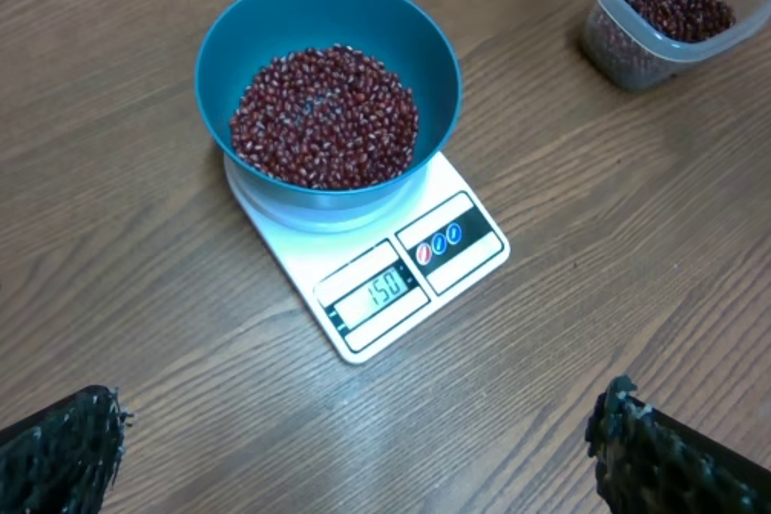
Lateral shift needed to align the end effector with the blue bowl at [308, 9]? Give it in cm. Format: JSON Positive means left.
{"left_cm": 3.9}
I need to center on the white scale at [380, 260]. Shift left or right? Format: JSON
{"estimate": "right"}
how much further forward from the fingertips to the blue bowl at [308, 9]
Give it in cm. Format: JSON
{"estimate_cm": 31.9}
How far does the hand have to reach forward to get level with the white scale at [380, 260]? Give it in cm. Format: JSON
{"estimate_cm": 24.3}
